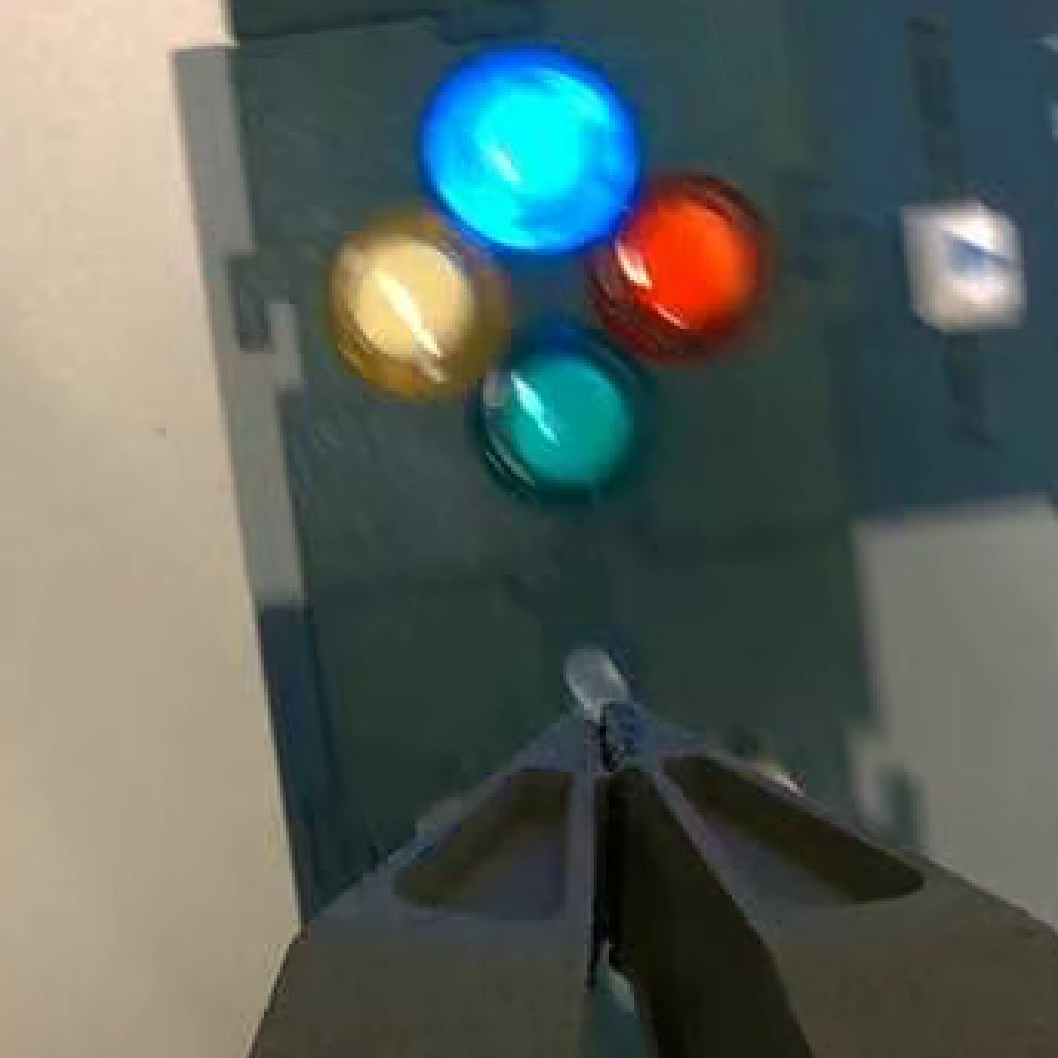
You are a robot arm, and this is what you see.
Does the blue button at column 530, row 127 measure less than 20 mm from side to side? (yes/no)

No

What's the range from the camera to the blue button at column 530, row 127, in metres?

0.221 m

